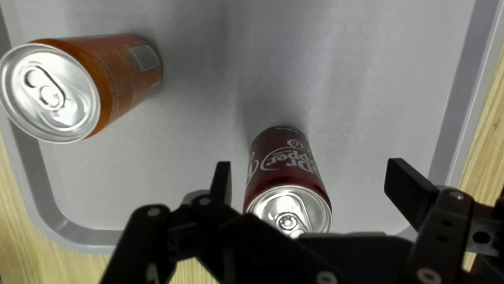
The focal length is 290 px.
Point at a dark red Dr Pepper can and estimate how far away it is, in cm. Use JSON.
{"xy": [286, 193], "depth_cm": 17.0}
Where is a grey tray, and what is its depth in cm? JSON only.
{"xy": [363, 71], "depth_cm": 24.5}
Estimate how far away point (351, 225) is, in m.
0.304
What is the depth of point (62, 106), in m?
0.150
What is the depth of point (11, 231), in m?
0.321
